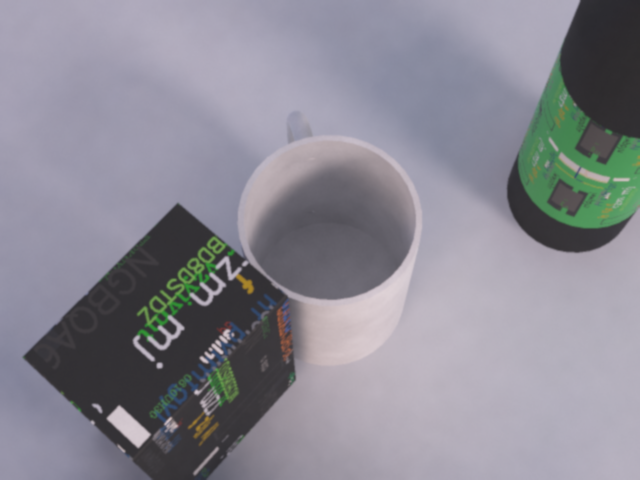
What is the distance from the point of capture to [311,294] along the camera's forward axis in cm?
60.1

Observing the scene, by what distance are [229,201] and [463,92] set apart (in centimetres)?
16.4

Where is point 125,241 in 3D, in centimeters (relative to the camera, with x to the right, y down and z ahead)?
(-11.6, 0.1, 61.7)

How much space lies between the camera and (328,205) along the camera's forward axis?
0.59 meters

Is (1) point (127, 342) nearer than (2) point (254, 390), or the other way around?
(1) point (127, 342)

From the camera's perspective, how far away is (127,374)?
428 mm

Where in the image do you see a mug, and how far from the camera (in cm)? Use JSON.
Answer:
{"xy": [333, 240], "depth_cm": 61.3}

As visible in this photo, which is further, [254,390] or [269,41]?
[269,41]

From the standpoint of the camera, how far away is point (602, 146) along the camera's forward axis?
49.0 centimetres

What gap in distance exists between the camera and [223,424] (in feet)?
1.67

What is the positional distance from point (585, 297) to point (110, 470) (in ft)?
0.95

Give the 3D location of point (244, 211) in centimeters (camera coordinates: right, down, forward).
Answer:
(-3.7, -1.4, 50.2)

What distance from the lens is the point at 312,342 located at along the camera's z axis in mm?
547

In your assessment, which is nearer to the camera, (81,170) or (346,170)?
(346,170)

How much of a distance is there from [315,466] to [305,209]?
0.474 ft

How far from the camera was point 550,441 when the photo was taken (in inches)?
22.59

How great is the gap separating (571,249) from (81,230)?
0.958 feet

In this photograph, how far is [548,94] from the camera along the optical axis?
20.18 inches
